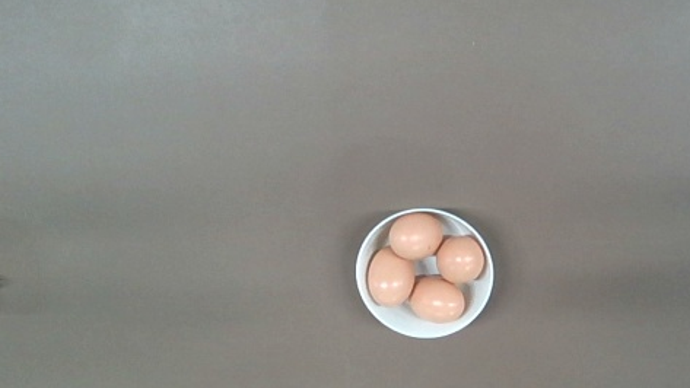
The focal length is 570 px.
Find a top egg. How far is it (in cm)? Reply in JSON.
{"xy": [415, 237], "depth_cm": 47.5}
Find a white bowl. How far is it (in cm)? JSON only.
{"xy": [398, 320], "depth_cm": 51.0}
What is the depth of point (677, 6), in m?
0.465
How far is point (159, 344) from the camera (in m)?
0.580
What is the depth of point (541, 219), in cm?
52.1
